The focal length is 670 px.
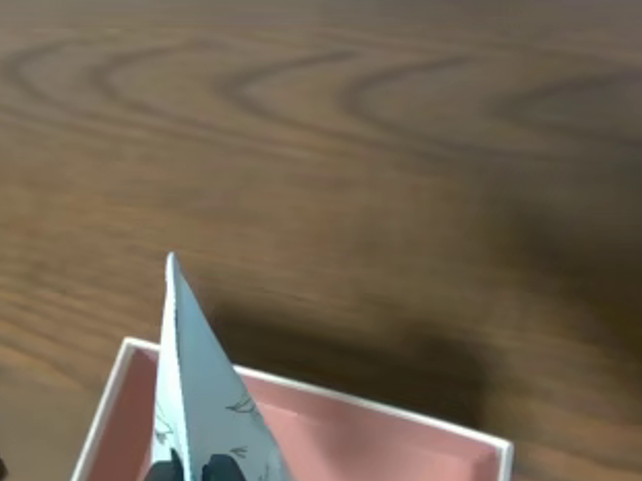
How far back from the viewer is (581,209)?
1.500 ft

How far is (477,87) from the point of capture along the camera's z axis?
49.8 cm

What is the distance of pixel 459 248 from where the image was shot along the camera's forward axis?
1.474ft

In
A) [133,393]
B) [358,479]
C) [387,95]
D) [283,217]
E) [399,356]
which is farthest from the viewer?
[387,95]

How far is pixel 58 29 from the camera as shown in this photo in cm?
54.6

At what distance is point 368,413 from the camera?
34.1 centimetres

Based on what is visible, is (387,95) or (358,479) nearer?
(358,479)

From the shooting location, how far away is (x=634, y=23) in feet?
1.679

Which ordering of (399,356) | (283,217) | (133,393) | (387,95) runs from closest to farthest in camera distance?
1. (133,393)
2. (399,356)
3. (283,217)
4. (387,95)

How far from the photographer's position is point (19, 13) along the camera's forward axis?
558mm

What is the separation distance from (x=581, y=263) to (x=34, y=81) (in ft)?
1.394

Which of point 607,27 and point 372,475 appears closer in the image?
point 372,475

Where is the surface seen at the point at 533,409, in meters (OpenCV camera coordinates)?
(0.118, 0.097, 0.406)

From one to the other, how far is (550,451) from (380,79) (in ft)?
0.889

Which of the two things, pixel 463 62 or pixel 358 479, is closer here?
pixel 358 479

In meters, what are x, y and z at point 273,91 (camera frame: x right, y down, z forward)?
(-0.037, -0.111, 0.507)

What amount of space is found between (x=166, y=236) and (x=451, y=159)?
0.200 metres

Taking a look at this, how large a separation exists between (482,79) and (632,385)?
0.222 metres

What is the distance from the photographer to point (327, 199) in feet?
1.535

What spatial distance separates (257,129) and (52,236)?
0.170 meters

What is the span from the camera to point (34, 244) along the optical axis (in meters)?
0.464

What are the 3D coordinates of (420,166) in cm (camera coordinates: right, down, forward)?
(6.4, -5.0, 47.5)

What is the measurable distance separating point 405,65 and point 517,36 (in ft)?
0.259
